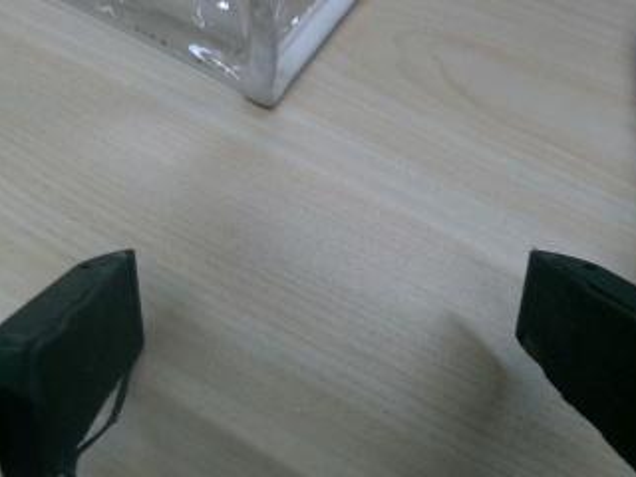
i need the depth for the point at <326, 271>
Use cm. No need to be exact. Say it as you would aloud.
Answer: Eleven centimetres
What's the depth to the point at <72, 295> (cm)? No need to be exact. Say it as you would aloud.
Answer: Six centimetres
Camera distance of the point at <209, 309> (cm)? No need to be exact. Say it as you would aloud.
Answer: Ten centimetres
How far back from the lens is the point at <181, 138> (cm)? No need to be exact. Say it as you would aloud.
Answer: Thirteen centimetres
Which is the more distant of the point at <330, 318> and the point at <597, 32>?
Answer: The point at <597, 32>
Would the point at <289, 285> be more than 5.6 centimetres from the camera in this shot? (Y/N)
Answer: Y
